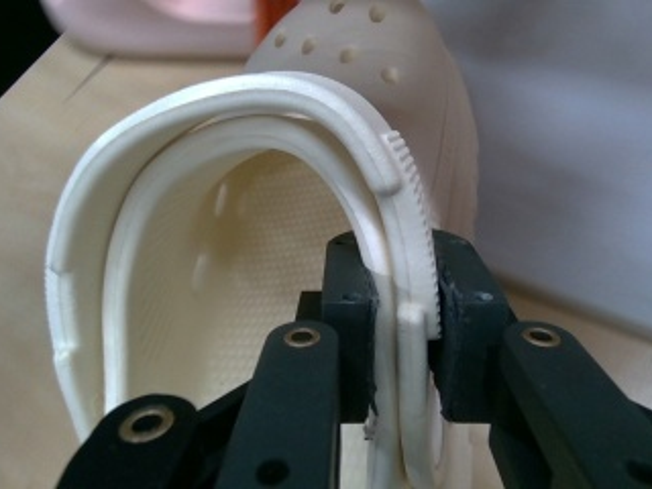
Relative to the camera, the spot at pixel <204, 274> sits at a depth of 0.15 m.
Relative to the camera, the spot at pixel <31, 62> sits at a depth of 0.40 m.
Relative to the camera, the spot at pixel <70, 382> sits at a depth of 0.11 m.
